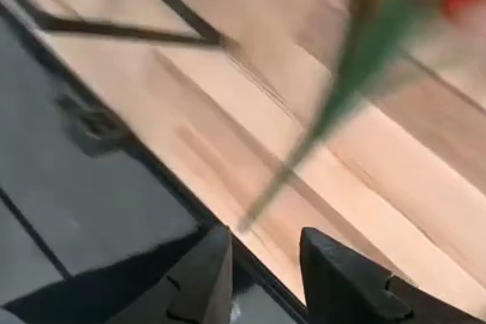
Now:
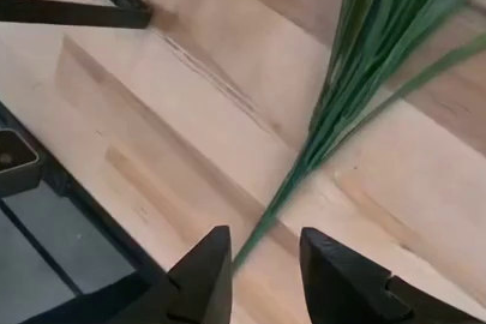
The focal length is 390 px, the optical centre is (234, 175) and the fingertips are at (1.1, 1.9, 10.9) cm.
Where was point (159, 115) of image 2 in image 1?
[220, 106]
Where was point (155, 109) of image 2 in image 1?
[219, 102]
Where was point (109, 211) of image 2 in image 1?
[172, 169]
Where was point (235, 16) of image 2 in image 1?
[277, 47]
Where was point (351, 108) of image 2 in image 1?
[343, 104]
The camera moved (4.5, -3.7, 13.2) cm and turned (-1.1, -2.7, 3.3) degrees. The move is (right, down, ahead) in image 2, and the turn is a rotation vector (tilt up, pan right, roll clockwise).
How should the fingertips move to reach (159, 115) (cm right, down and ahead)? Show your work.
In image 1: (220, 106)
Lens distortion: small
Corrected for the turn = (220, 106) rotated by (1.1, 2.7, -3.3) degrees = (234, 99)
Shift in x = 234 − 159 = 75 px
Pixels from centre = 234 − 234 = 0 px
Depth = (focal length × move right − pixels from centre × move ahead) ÷ shift = (390 × 4.5 − 0 × 13.2) ÷ 75 = (1755 − 0) ÷ 75 = 1755 ÷ 75 = 23.4 cm
Right of the camera = (x − centre x) × depth ÷ focal length = (159 − 234) × 23.4 ÷ 390 = -4.5 cm
Down from the camera = (y − centre y) × depth ÷ focal length = (115 − 175) × 23.4 ÷ 390 = -3.6 cm
Offset = (right, down, depth) − fingertips = (-4.5, -3.6, 23.4) − (1.1, 1.9, 10.9) = (-5.6, -5.5, 12.5) cm
Would the fingertips close on that exact spot? no
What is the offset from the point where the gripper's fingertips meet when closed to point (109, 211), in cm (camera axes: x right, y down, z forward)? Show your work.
In image 1: (172, 169)
Lens distortion: small
Corrected for the turn = (172, 169) rotated by (1.1, 2.7, -3.3) degrees = (190, 165)
Shift in x = 190 − 109 = 81 px
Pixels from centre = 190 − 234 = -44 px
Depth = (focal length × move right − pixels from centre × move ahead) ÷ shift = (390 × 4.5 − (-44) × 13.2) ÷ 81 = (1755 − (-580.8)) ÷ 81 = 2335.8 ÷ 81 = 28.8 cm
Right of the camera = (x − centre x) × depth ÷ focal length = (109 − 234) × 28.8 ÷ 390 = -9.2 cm
Down from the camera = (y − centre y) × depth ÷ focal length = (211 − 175) × 28.8 ÷ 390 = 2.7 cm
Offset = (right, down, depth) − fingertips = (-9.2, 2.7, 28.8) − (1.1, 1.9, 10.9) = (-10.3, 0.8, 17.9) cm
Would the fingertips close on that exact spot? no
